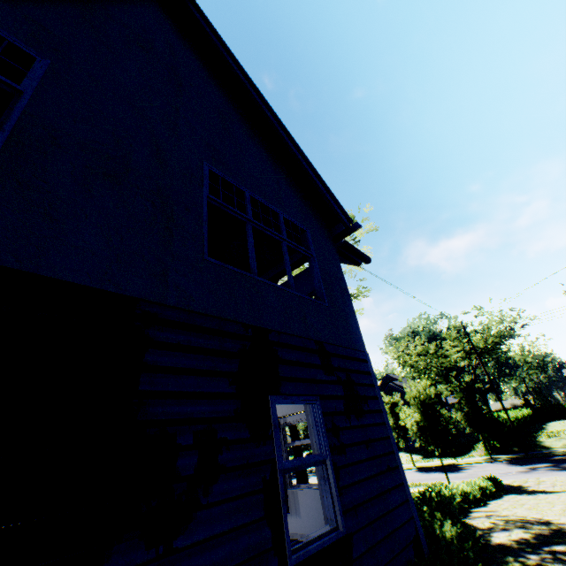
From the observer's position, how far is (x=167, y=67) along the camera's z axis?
5391 millimetres

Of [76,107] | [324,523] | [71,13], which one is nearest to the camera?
[76,107]

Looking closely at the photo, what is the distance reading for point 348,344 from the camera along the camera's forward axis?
5.66m

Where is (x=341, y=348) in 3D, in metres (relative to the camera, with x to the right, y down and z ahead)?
(1.13, 1.24, 5.41)

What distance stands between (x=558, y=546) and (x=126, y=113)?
1102cm

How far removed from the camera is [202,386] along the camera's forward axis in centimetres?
296

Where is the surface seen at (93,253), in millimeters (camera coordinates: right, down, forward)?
(-1847, -289, 2756)

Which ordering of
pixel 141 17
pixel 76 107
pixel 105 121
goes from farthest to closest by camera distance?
pixel 141 17, pixel 105 121, pixel 76 107

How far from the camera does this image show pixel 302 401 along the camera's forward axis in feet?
13.0

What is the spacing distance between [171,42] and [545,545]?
1306 cm

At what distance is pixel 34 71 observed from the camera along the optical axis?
3.19 m

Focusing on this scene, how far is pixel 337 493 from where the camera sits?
12.0ft

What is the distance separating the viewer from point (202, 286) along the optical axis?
11.7ft

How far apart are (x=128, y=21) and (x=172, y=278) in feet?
17.2

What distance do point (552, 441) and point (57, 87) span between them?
40755 mm

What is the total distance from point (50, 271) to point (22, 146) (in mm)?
1353

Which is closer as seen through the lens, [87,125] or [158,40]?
[87,125]

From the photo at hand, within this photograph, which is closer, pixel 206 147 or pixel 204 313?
pixel 204 313

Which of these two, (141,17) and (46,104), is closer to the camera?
(46,104)

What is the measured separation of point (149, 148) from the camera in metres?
4.02

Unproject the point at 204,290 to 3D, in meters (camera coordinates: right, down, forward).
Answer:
(-0.99, 0.09, 3.57)

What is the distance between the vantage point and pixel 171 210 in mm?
3770

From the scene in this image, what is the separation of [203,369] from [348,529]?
2.76 meters
